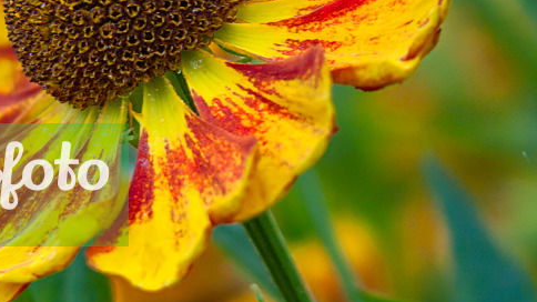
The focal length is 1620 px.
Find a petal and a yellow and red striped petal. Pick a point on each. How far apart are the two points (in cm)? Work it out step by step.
Petal: pixel (361, 4), depth ≈ 11.7 cm
Yellow and red striped petal: pixel (214, 160), depth ≈ 11.1 cm
Difference in the image plane ≈ 1.5 cm
Depth difference = 11.7 - 11.1 = 0.6 cm
Straight-line distance = sqrt(difference in the image plane^2 + depth difference^2) = sqrt(1.5^2 + 0.6^2) = 1.6 cm
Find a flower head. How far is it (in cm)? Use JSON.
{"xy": [188, 39], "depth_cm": 12.5}
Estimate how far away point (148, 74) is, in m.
0.124
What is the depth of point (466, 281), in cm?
16.9
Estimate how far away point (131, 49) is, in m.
0.124
